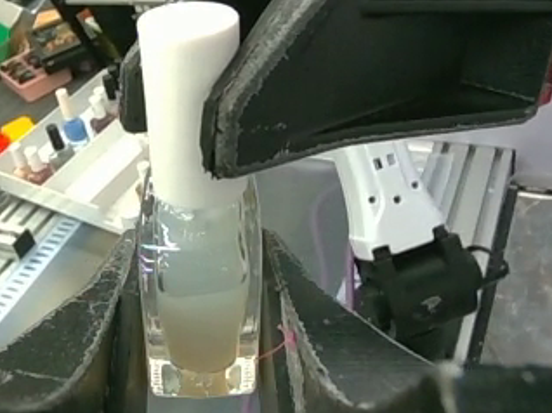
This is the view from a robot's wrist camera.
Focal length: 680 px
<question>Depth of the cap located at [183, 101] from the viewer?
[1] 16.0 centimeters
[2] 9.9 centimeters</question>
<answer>2</answer>
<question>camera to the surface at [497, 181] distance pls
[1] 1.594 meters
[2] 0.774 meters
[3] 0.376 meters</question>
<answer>2</answer>
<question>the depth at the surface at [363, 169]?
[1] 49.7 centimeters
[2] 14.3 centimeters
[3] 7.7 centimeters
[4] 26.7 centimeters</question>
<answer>1</answer>
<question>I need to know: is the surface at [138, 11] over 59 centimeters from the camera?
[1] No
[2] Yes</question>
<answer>2</answer>
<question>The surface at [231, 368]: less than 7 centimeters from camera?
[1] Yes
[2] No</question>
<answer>2</answer>
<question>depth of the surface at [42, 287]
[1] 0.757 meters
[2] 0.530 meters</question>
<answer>1</answer>
